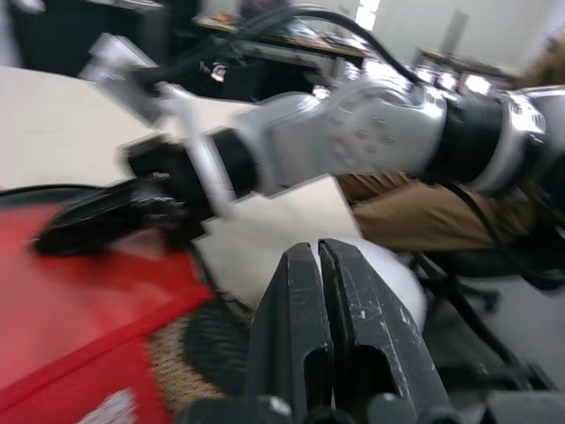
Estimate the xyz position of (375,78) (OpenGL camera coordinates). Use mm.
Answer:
(51, 77, -191)

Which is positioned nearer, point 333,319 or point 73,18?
point 333,319

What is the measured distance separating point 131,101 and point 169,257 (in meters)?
0.10

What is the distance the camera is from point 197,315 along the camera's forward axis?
201 mm

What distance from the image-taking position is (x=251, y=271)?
0.873ft

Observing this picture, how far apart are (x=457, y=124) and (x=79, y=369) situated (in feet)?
0.78

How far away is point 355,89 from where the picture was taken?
19.2cm

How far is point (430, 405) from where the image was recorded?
5.8cm

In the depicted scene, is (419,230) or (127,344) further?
(419,230)

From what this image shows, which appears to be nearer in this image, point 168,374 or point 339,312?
point 339,312

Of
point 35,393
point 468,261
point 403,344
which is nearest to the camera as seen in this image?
point 403,344

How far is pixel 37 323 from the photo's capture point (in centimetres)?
17.6

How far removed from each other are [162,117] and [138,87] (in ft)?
0.06

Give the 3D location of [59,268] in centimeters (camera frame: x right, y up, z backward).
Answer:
(-13.2, -3.0, -20.2)

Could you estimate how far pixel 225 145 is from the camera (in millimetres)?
199

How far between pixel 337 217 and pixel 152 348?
0.763 feet

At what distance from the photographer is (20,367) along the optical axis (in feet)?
0.53

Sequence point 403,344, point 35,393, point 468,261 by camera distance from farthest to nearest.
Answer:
point 468,261
point 35,393
point 403,344

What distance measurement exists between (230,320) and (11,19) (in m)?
1.18

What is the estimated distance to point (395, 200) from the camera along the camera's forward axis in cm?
87.7

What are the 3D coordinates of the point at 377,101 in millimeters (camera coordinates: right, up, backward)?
(51, 63, -188)

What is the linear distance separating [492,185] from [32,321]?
0.900ft

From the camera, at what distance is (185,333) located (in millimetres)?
190
